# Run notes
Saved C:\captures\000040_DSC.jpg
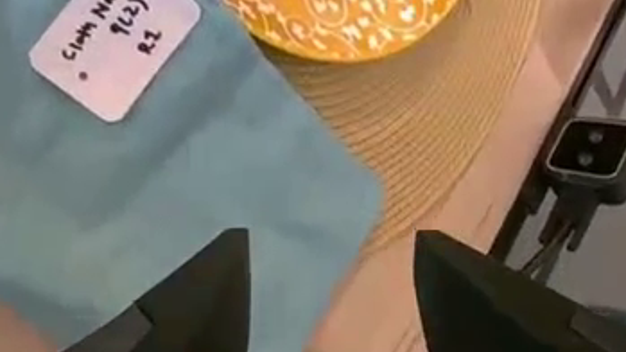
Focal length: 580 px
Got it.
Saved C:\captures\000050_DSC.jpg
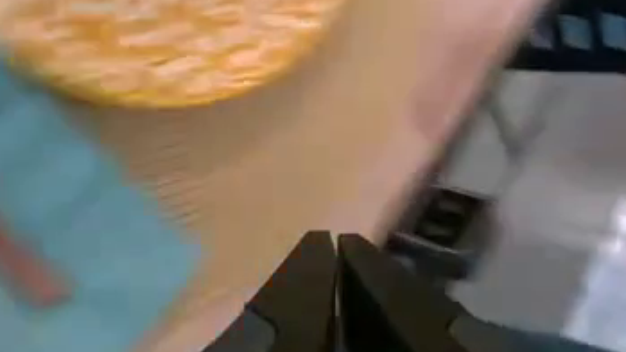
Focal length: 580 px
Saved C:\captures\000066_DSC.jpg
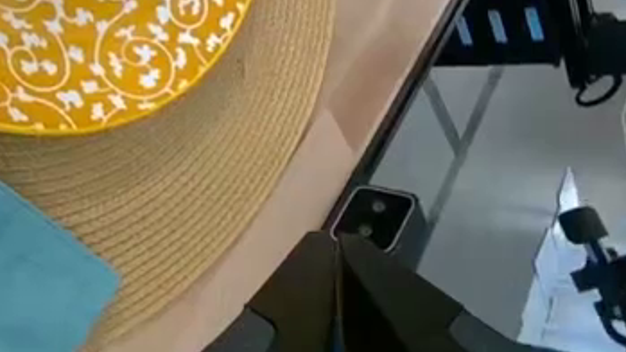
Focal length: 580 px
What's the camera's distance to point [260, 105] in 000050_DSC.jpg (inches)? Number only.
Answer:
10.9
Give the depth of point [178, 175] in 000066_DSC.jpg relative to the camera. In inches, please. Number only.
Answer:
10.9
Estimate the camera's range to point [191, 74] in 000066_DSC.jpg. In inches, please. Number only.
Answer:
10.0
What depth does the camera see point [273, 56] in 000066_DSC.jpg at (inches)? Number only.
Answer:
12.6
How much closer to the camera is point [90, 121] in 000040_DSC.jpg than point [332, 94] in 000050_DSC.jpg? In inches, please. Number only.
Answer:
4.7
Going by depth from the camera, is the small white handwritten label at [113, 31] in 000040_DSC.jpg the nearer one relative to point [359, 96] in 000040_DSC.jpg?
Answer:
Yes
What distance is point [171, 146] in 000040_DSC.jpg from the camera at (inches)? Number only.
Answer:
8.4
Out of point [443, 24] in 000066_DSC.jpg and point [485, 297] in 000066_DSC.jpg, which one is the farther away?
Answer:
point [485, 297] in 000066_DSC.jpg
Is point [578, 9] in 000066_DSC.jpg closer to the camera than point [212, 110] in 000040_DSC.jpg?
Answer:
No
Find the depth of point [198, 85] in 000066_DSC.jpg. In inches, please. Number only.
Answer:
11.1
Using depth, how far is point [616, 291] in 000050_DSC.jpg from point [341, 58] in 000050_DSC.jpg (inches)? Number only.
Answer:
129.8
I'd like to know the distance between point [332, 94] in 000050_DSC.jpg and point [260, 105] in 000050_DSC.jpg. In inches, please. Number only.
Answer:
2.0
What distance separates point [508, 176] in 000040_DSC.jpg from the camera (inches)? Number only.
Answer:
14.6
